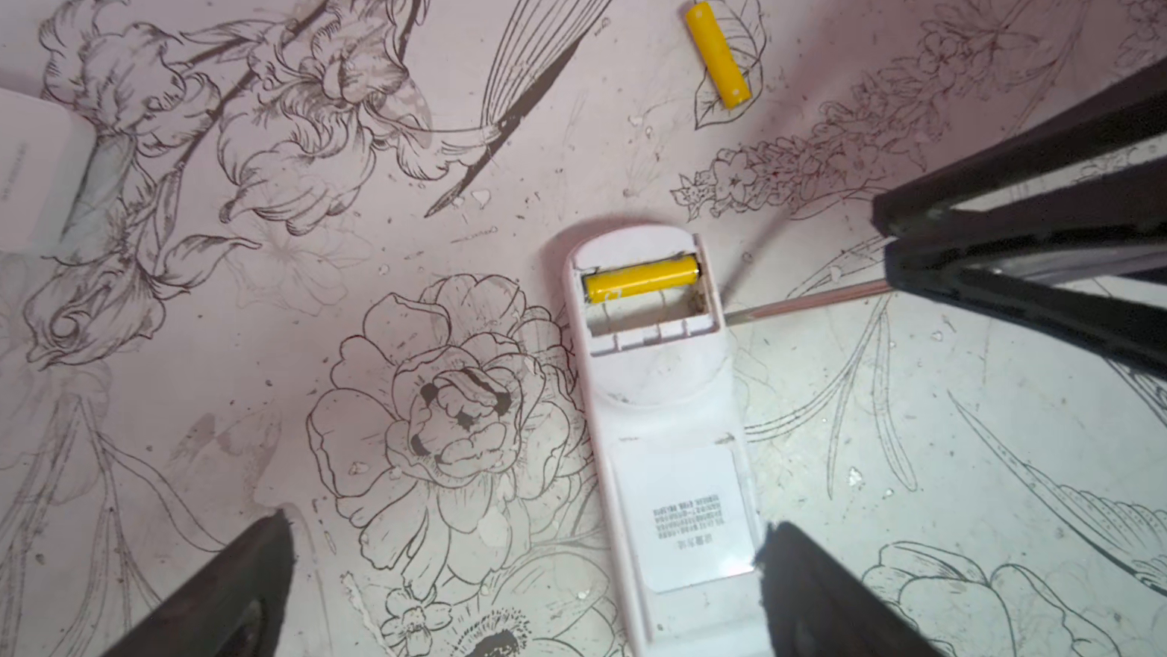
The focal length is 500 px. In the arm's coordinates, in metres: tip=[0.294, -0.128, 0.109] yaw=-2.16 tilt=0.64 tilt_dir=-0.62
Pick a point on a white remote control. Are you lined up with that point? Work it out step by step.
White remote control: pixel (673, 447)
Where the gripper would land, going straight down: (512, 454)
Error right in the picture ≈ 0.058 m
Error up in the picture ≈ 0.004 m
Picture right, in the arm's axes = (cos(yaw), sin(yaw)) = (cos(-2.16), sin(-2.16)) = (-0.556, -0.831)
Picture up, in the arm's axes = (-sin(yaw), cos(yaw)) = (0.831, -0.556)
Move = error right × picture right + error up × picture up = 0.058 × (-0.556, -0.831) + 0.004 × (0.831, -0.556) = (-0.029, -0.050) m
New position = tip + move = (0.294, -0.128) + (-0.029, -0.050) = (0.265, -0.178) m
Distance to move = √((-0.029)² + (-0.050)²) = 0.058 m
Lined up (within 0.02 m)? 0.058 ≥ 0.02, so no
